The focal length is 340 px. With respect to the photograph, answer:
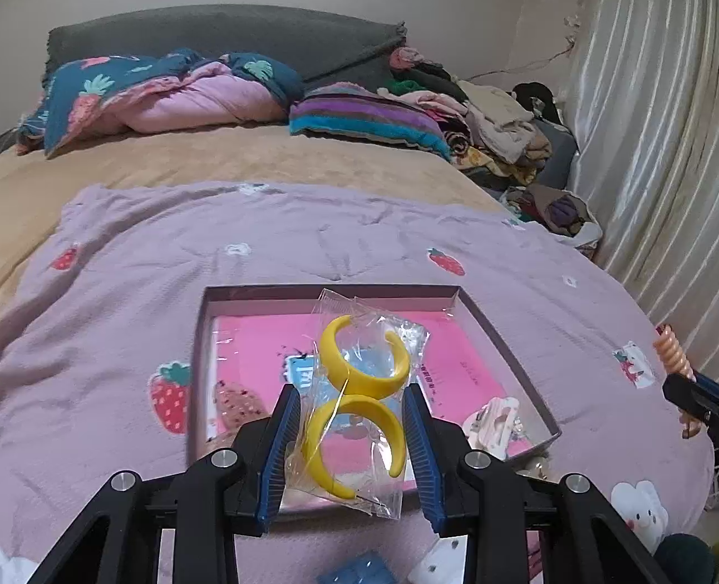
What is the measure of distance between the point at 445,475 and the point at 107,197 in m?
0.65

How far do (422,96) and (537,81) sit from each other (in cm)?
98.5

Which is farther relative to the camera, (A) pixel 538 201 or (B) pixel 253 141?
(A) pixel 538 201

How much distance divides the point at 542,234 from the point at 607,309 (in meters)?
0.29

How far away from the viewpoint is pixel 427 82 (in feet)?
5.22

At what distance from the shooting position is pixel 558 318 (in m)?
0.46

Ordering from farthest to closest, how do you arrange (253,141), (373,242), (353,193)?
1. (253,141)
2. (353,193)
3. (373,242)

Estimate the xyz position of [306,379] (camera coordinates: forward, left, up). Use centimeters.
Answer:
(30.2, 4.8, -7.9)

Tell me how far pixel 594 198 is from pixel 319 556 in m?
2.05

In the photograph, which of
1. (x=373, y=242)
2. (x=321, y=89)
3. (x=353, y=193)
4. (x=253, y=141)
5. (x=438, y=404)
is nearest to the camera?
(x=438, y=404)

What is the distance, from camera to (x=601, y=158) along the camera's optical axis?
56.99 inches

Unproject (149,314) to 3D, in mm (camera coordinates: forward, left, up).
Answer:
(307, 217, -21)

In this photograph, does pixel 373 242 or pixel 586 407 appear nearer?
pixel 586 407

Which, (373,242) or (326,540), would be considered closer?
(326,540)

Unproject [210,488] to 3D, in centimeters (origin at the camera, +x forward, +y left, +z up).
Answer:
(5.9, 3.2, -4.1)

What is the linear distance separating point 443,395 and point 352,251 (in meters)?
0.26

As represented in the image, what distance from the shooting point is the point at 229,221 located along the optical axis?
0.49 meters

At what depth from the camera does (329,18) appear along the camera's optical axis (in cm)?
157.2

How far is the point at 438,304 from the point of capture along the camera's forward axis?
0.43m

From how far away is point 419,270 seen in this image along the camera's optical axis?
0.49 m

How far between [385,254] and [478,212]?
0.38m

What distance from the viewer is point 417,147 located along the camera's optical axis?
1.20 meters

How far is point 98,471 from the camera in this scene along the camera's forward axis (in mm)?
176
